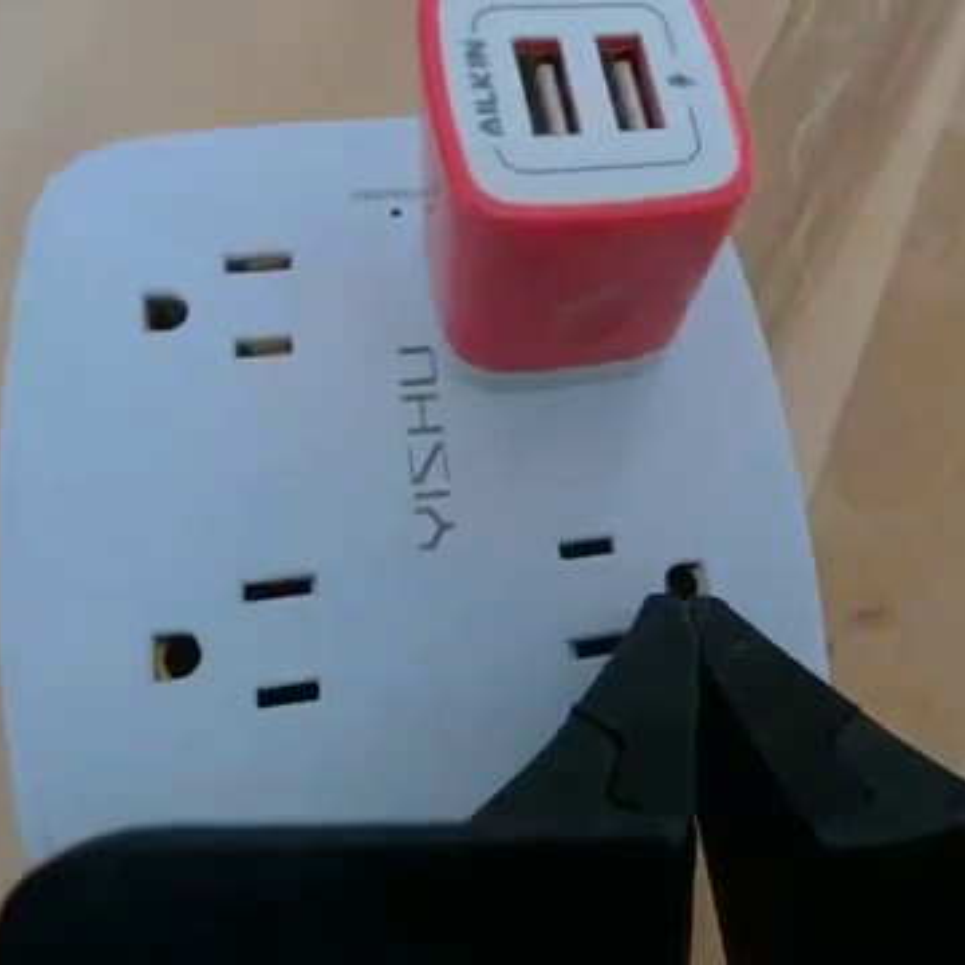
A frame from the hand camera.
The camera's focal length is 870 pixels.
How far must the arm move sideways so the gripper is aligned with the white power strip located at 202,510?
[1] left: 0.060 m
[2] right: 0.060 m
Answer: [1]
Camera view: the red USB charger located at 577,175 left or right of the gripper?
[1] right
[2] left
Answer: [2]
